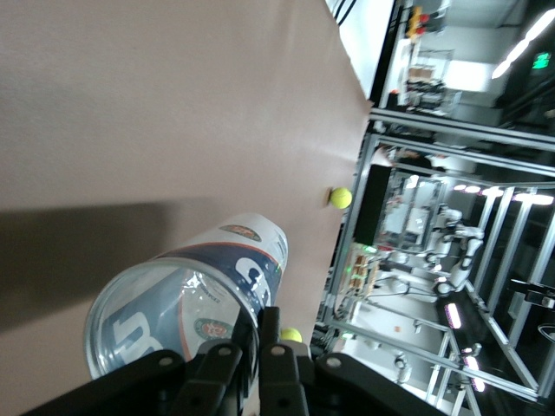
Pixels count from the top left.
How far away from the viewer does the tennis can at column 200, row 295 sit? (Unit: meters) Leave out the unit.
0.221

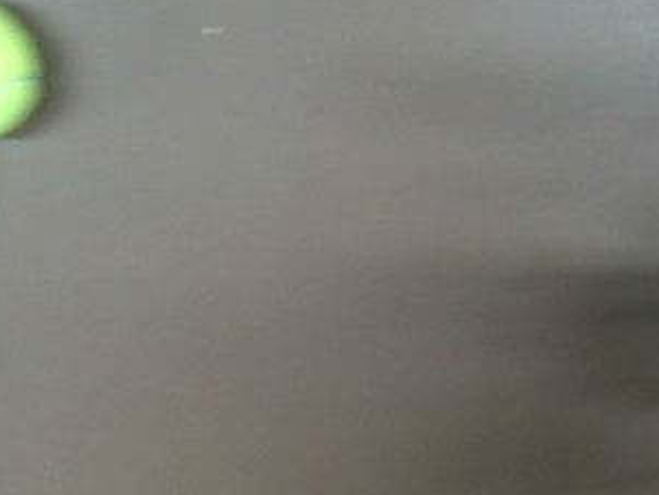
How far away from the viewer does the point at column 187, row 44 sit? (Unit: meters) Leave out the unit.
0.471

